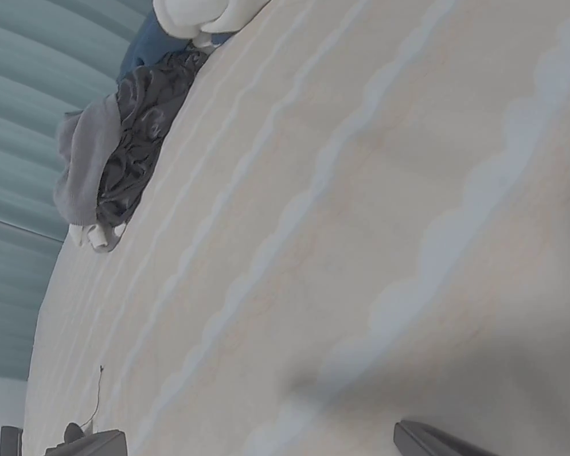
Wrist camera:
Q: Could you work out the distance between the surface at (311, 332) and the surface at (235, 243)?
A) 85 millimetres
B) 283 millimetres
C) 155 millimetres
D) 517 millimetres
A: A
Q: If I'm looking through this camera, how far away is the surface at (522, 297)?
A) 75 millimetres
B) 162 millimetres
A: A
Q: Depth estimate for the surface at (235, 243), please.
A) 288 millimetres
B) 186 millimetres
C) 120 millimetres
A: B
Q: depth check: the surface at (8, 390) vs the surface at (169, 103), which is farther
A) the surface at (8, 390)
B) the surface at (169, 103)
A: A
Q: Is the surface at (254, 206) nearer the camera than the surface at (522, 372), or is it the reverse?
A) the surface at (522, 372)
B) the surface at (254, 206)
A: A
